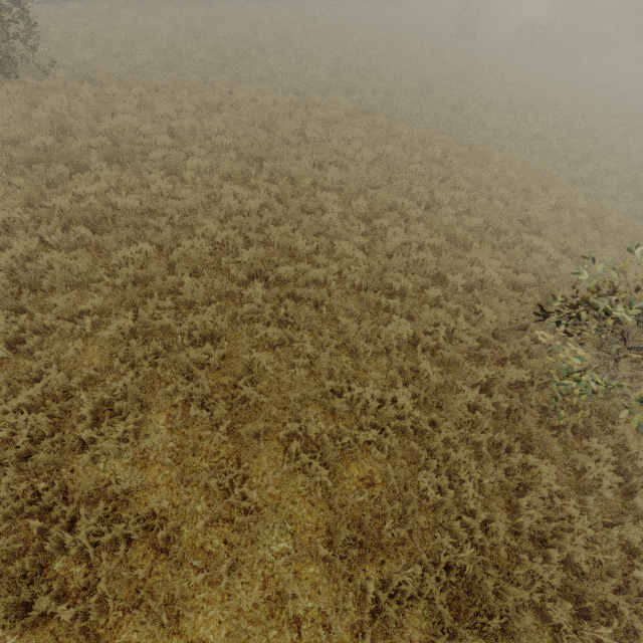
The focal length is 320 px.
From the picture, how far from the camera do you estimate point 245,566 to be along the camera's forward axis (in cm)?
439

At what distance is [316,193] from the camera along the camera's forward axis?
970cm

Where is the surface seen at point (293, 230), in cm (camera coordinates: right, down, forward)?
(-79, -260, 919)

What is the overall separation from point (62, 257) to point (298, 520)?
6.83 m

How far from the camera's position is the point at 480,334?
7.49 meters

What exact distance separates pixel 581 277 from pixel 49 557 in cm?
846

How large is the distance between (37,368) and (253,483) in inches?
161

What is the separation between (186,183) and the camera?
9.84 metres

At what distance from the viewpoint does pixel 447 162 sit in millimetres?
13344

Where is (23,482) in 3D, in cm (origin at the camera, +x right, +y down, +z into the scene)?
(-423, 229, 456)

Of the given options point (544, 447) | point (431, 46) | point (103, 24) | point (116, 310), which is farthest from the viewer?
point (431, 46)

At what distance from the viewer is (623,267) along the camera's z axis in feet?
15.6

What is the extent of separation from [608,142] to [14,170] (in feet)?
91.4

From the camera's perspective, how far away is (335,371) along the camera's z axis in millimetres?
6332

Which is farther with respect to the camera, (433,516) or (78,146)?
(78,146)

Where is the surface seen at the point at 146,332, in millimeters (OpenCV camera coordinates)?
(-3410, 205, 6254)

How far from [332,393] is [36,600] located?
4.64 metres

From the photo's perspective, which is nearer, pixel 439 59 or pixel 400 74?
pixel 400 74

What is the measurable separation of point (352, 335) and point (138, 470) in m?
4.28

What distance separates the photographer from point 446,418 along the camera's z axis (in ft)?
20.2

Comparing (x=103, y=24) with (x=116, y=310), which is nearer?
(x=116, y=310)

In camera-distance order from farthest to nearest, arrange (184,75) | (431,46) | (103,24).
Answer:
(431,46) > (103,24) > (184,75)

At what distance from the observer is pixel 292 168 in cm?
1052
